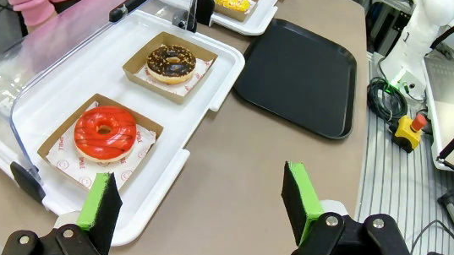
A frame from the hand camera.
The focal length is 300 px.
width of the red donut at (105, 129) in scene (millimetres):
89
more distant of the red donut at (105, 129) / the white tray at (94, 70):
white tray
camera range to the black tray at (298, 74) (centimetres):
63.4
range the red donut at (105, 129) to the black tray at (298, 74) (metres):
0.425
